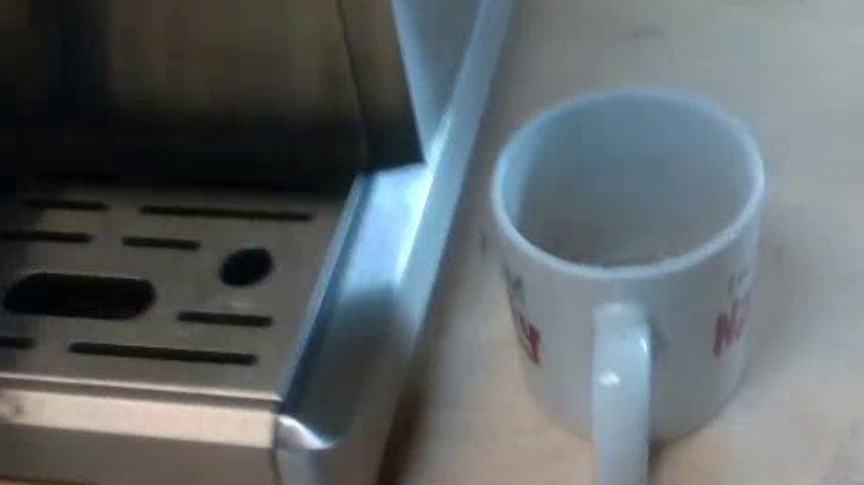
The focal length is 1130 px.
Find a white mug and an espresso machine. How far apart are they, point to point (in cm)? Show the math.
White mug: pixel (630, 190), depth ≈ 39.1 cm
Espresso machine: pixel (171, 134), depth ≈ 42.8 cm
Offset across the image ≈ 17.0 cm
Depth offset = 42.8 - 39.1 = 3.7 cm
Distance = sqrt(offset across the image^2 + depth offset^2) = sqrt(17.0^2 + 3.7^2) = 17.4 cm
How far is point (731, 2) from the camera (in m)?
0.536
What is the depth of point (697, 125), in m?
0.364
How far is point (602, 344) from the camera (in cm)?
32.2
